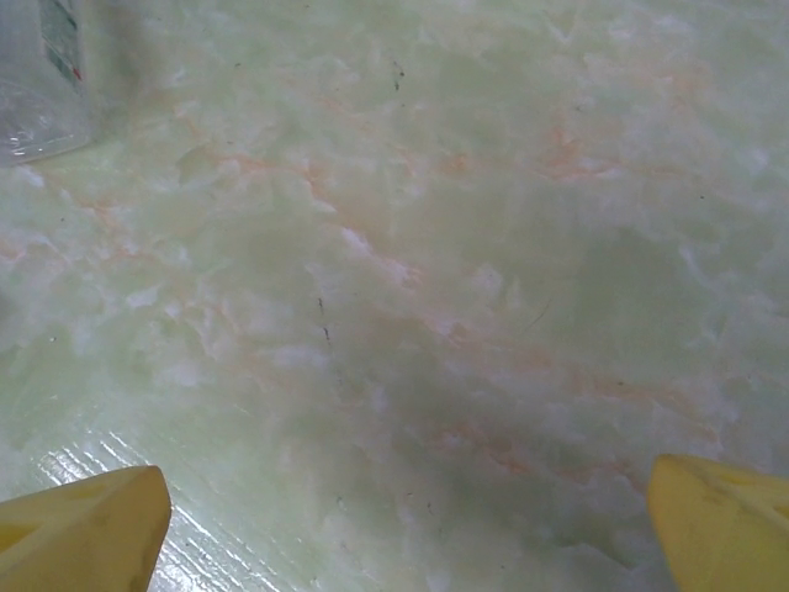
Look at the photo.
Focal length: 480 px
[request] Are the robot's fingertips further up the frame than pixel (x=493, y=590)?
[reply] yes
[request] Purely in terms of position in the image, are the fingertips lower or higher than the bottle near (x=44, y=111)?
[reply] lower
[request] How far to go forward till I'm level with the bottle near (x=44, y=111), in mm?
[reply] 145 mm
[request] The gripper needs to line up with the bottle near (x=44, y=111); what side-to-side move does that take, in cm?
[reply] 15.0 cm left
